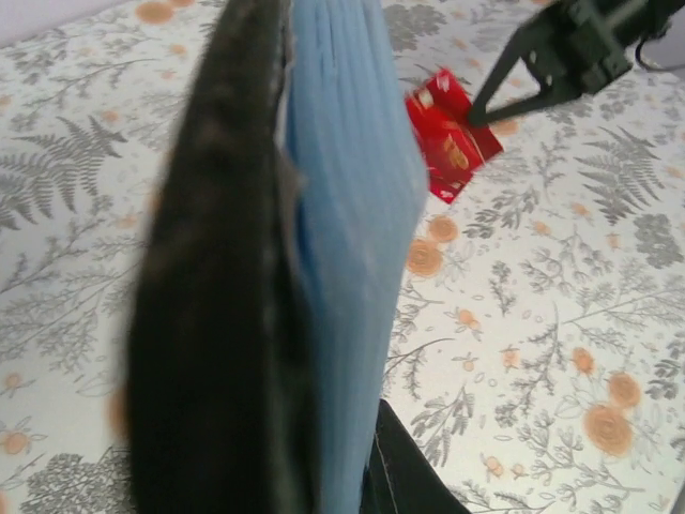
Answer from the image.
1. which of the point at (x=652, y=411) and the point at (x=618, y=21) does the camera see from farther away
The point at (x=652, y=411) is further away.
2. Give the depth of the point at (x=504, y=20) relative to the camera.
It's about 631 mm away.
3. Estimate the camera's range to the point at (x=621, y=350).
Somewhere near 414 mm.
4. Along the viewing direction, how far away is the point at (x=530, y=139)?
About 524 mm from the camera.
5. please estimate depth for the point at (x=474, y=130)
I'd estimate 388 mm.
